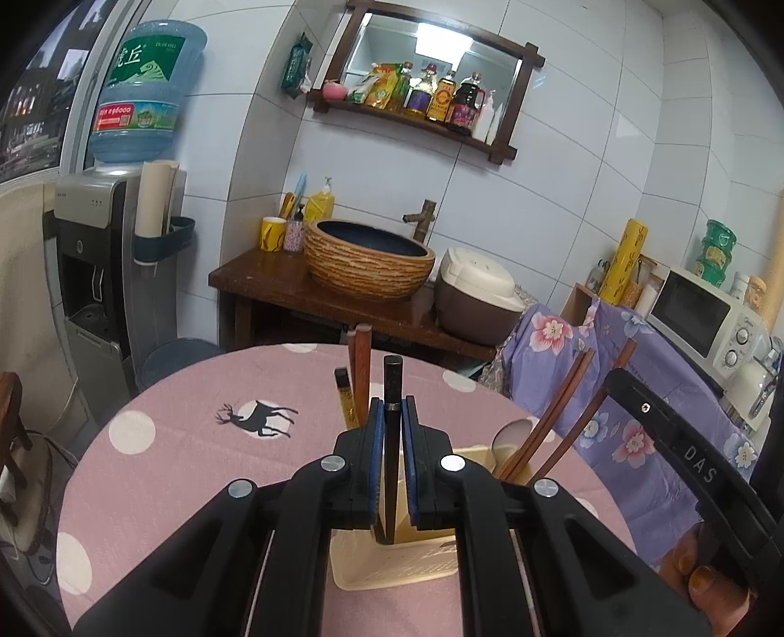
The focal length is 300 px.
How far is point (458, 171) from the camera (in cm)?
96.9
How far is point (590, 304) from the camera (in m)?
1.05
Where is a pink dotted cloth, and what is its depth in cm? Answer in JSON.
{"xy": [164, 454], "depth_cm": 24.9}
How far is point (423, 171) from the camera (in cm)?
97.2
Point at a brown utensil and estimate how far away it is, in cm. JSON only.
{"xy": [513, 467], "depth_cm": 20.8}
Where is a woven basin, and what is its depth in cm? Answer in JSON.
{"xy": [357, 259], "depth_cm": 69.0}
